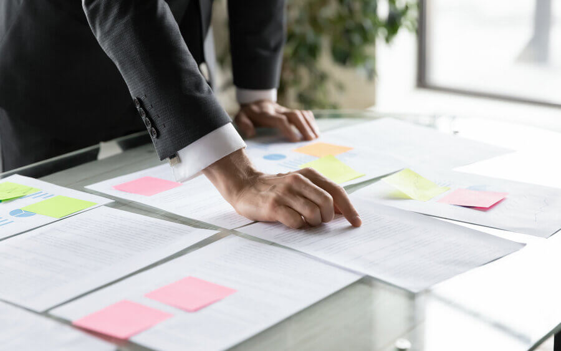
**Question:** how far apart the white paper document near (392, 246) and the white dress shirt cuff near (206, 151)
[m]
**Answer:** 0.29 m

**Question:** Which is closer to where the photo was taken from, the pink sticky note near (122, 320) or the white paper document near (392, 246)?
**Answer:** the pink sticky note

